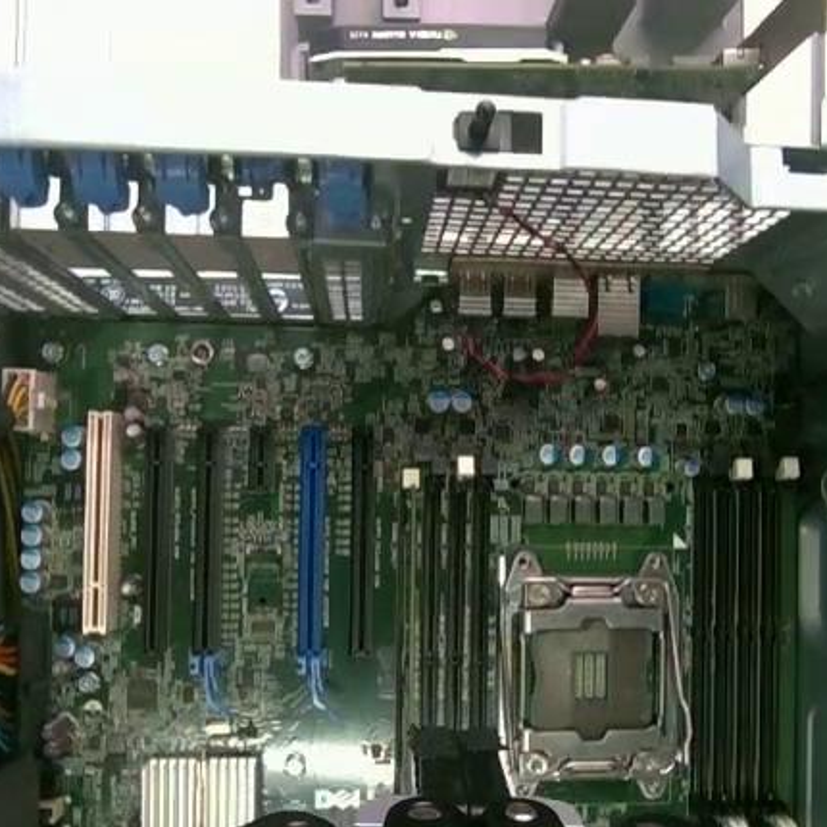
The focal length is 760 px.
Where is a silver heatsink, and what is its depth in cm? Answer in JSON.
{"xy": [197, 797], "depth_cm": 29.9}
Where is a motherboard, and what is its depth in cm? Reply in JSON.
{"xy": [312, 543], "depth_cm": 30.5}
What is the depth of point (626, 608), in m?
0.31
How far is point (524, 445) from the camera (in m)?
0.32
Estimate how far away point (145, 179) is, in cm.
20.0
